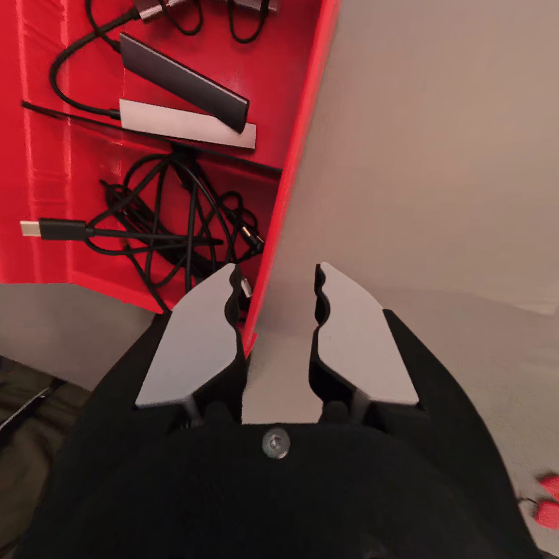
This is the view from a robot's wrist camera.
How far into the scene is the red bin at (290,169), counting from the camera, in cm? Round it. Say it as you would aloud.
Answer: twelve centimetres
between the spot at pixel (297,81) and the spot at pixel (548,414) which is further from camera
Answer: the spot at pixel (548,414)
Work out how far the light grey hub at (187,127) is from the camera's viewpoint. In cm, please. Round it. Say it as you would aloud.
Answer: nineteen centimetres
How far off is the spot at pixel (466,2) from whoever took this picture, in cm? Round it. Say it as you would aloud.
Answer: seventeen centimetres
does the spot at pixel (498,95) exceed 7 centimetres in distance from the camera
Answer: yes
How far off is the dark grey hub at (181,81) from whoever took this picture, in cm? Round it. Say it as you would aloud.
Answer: eighteen centimetres
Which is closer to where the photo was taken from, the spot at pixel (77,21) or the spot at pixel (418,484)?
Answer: the spot at pixel (418,484)
